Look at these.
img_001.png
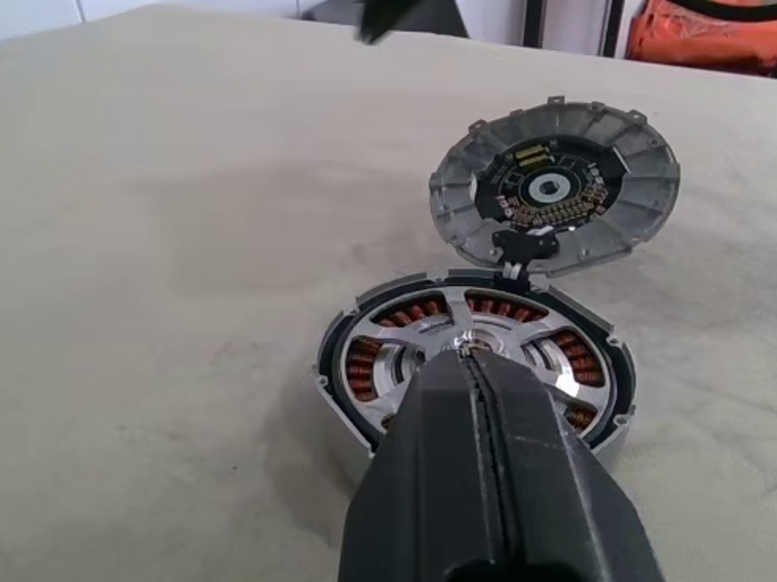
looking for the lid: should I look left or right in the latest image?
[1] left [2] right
[2] right
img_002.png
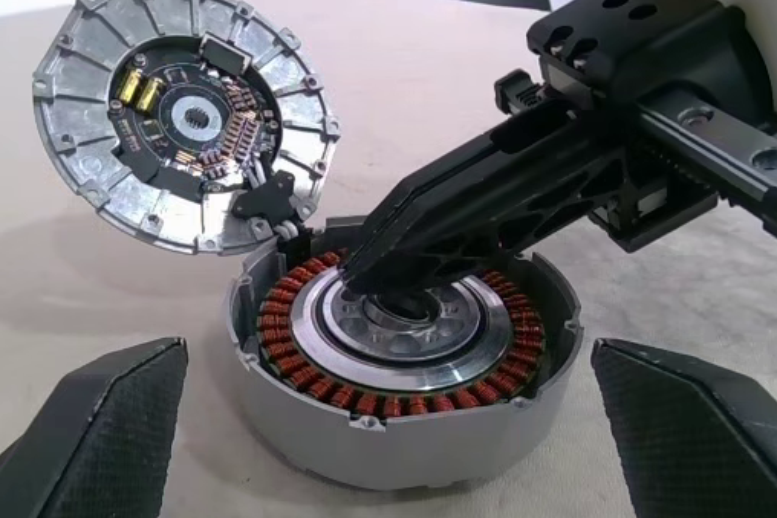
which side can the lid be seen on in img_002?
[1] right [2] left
[2] left
